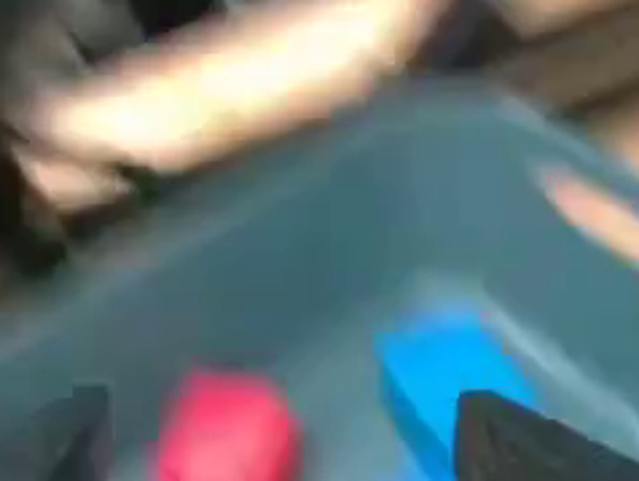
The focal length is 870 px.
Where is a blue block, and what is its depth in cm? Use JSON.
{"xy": [444, 358], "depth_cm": 25.4}
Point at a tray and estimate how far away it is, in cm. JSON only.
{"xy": [396, 221], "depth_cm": 29.3}
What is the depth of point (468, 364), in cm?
25.0
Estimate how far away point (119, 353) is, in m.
0.26
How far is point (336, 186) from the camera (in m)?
0.28
